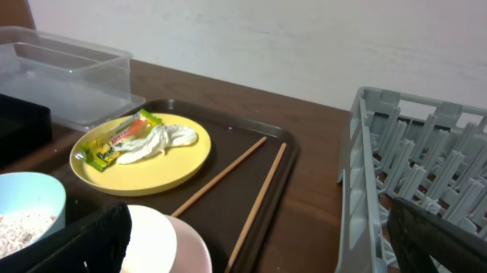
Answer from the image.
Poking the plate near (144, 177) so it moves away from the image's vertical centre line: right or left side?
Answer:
right
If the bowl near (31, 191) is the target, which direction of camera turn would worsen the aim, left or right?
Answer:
right
